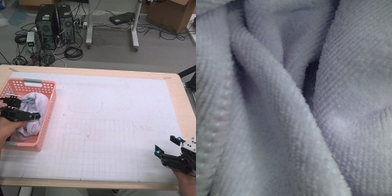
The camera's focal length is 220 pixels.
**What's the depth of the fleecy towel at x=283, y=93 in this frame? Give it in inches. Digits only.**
2.5

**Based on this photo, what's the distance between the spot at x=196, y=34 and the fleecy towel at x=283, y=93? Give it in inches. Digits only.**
1.2

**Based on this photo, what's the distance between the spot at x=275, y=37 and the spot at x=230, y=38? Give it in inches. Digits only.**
0.6

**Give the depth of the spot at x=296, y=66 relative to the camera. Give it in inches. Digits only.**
3.0

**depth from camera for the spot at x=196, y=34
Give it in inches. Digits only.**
2.4

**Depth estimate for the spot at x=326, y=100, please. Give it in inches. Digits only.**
2.9

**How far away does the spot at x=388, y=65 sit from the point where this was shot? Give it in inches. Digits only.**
2.8

